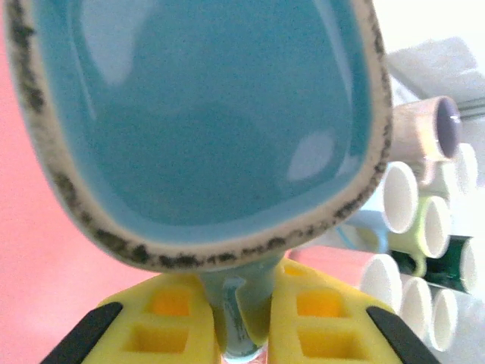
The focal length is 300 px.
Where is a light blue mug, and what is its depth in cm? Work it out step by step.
Position in the image: (208, 133)
Opposite edges: (38, 155), (387, 155)
Apparent span = 387 - 38 = 349 px
Real span ~ 6.7 cm
Depth = focal length * real span / apparent span = 300 * 6.7 / 349 = 5.8 cm
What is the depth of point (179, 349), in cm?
5.9
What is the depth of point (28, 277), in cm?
21.8
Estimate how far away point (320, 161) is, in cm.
6.5
